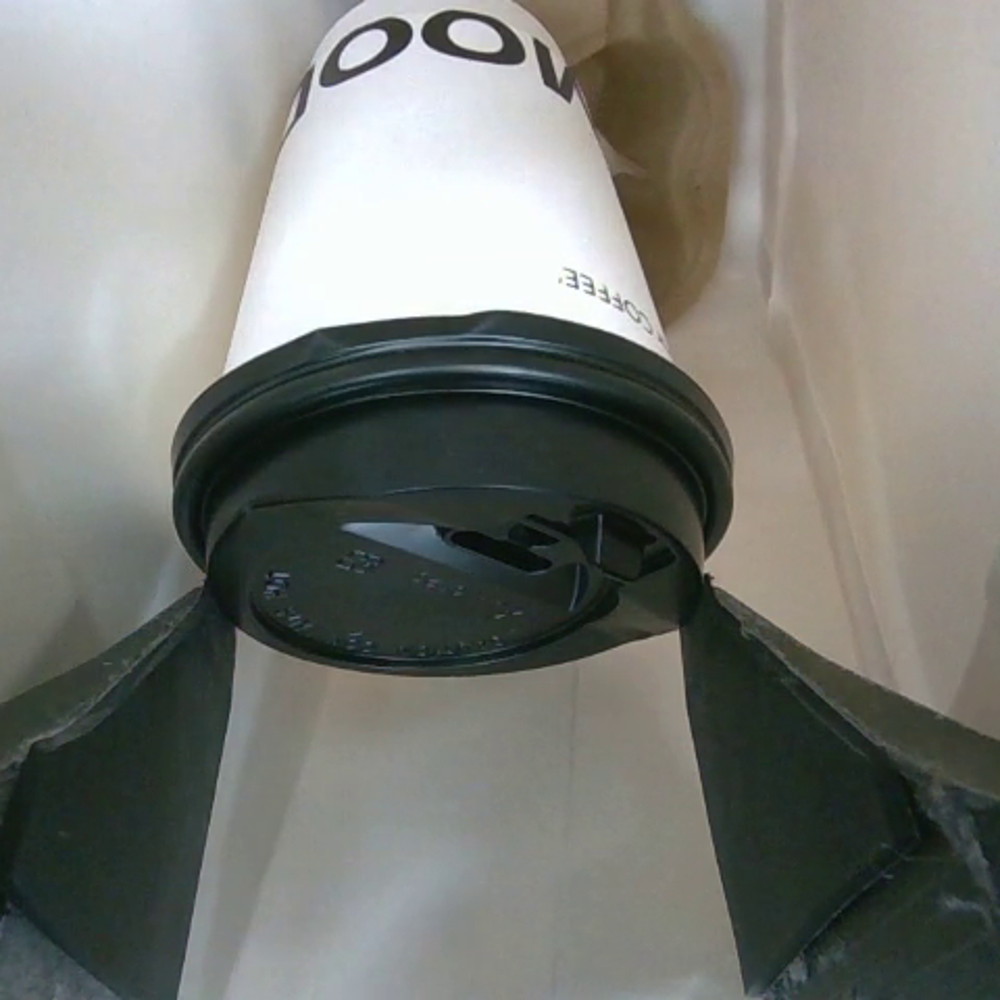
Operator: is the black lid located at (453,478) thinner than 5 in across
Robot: yes
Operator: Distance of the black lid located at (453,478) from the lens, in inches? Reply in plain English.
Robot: The z-distance from the camera to the black lid located at (453,478) is 4.6 in.
